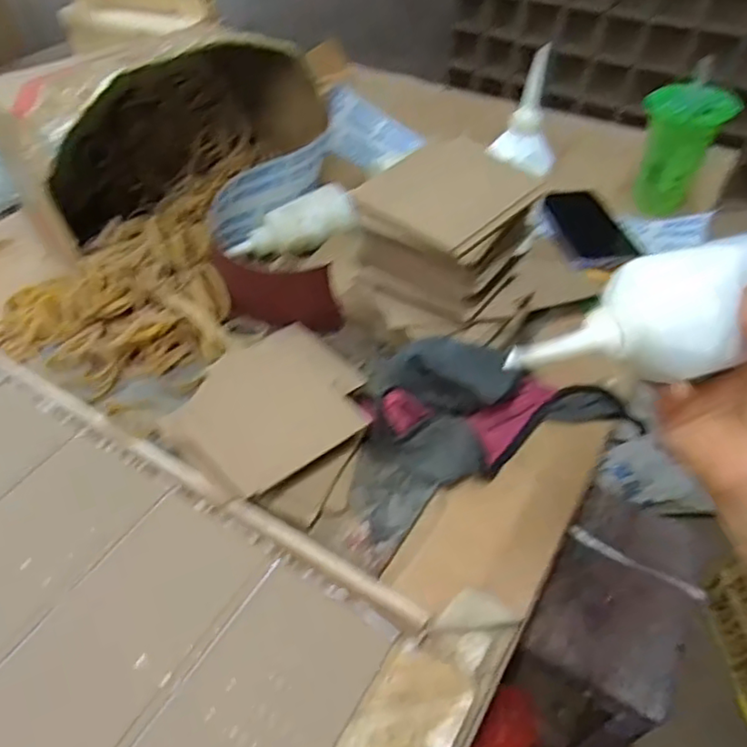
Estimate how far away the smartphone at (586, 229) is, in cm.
71.5
